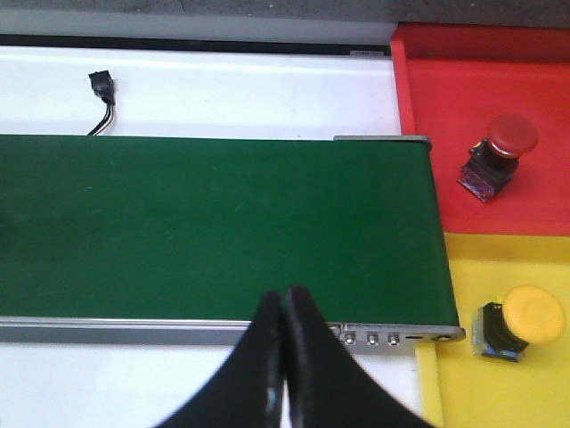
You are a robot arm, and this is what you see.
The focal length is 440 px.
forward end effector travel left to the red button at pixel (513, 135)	24.8 centimetres.
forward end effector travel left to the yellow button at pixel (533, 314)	13.8 centimetres.
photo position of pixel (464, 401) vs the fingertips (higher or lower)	Lower.
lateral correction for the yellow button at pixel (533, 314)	Right.
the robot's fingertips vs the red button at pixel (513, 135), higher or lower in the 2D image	Lower.
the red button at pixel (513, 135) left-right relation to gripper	Right.
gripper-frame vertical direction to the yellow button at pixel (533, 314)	Down.
